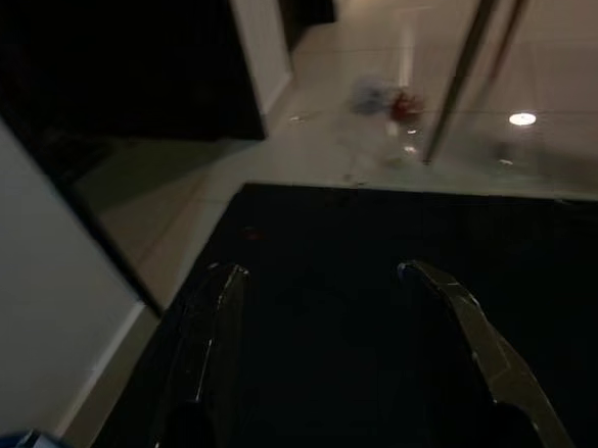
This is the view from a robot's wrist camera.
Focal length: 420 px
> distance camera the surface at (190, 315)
About 81 millimetres from the camera.
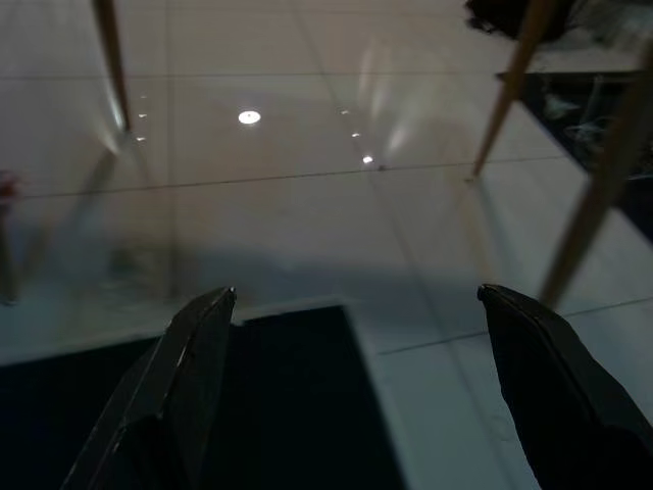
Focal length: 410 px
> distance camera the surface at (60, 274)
About 926 millimetres from the camera.
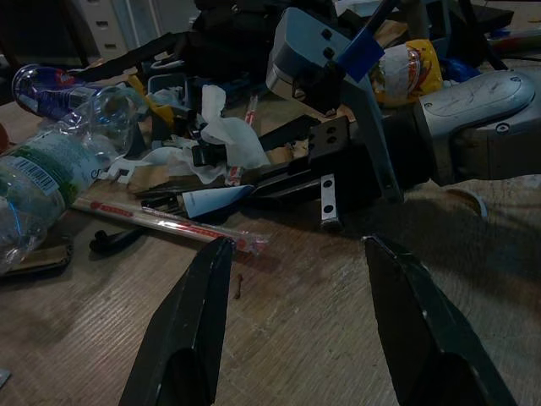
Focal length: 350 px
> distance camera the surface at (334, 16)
About 433 millimetres from the camera.
